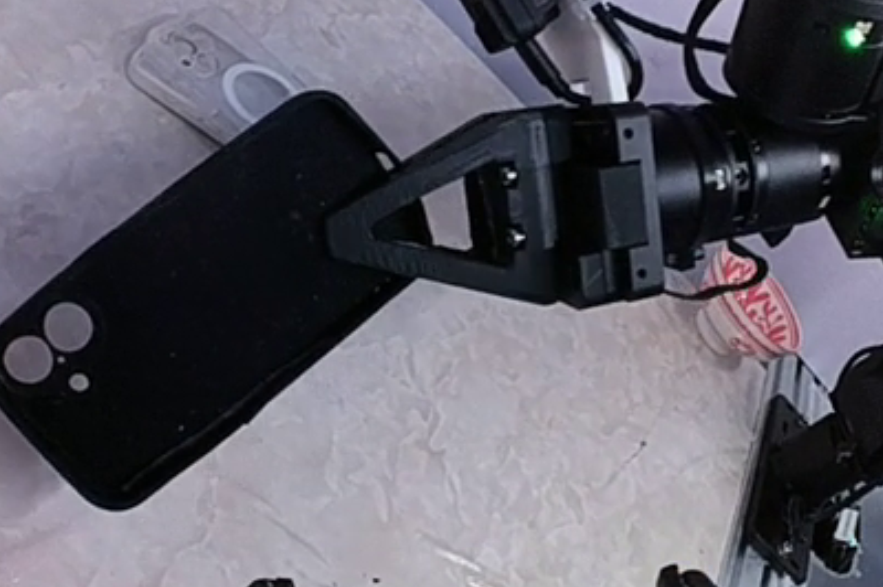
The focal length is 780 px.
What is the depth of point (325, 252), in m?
0.253
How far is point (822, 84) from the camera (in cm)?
26.3
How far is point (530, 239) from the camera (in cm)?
25.6
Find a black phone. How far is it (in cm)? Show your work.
Pixel: (153, 347)
Endpoints: (139, 213), (284, 387)
Size in pixels = √((284 - 139)² + (387 - 213)²) = 226 px
True size ≈ 7.3 cm
Distance = focal length × true size / size in pixels = 780 × 7.3 / 226 = 25.2 cm
